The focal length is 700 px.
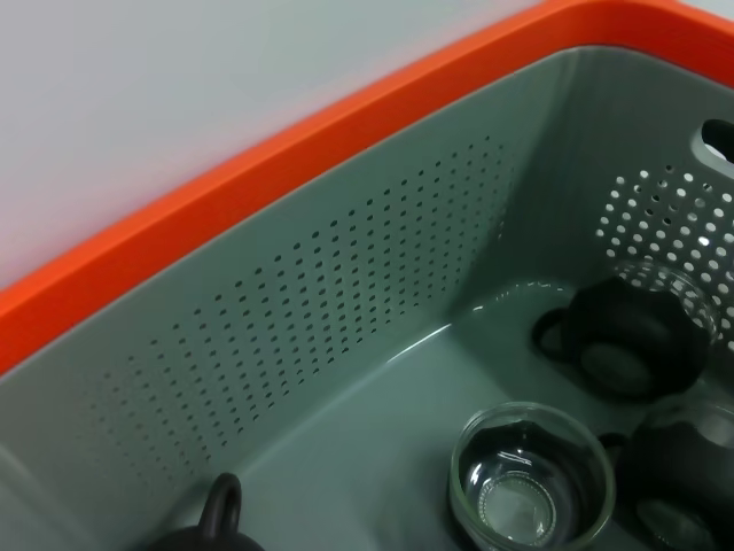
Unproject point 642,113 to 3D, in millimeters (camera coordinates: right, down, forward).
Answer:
(137, -81, 340)

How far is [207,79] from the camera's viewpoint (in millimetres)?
230

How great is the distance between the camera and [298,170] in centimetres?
27.0

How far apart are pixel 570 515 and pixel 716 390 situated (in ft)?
0.405

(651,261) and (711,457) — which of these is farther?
(651,261)

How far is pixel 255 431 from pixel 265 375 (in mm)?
44

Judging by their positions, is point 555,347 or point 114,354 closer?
point 114,354

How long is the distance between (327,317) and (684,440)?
0.558 feet

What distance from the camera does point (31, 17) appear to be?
0.612 feet

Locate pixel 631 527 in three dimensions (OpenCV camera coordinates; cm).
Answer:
(13.3, 12.1, 34.5)

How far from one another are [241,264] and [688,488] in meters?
0.208

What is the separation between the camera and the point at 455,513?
335mm

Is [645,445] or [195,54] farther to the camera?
[645,445]

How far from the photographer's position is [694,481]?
0.966 feet

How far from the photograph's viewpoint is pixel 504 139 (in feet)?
1.130

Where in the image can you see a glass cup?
(530, 478)

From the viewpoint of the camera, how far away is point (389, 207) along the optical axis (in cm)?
32.2

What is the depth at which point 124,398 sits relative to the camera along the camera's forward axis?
0.285 metres
